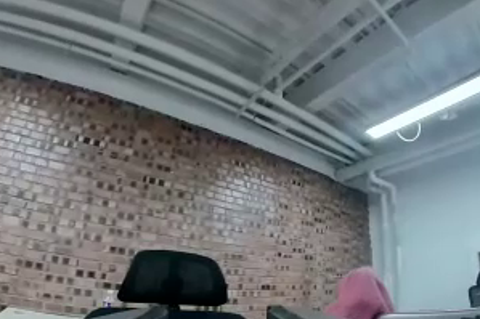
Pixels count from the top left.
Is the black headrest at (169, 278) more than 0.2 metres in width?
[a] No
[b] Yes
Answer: [a]
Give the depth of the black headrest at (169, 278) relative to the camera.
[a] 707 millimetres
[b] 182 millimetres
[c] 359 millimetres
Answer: [a]
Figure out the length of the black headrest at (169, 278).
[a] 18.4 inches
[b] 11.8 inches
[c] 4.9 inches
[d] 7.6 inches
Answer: [b]
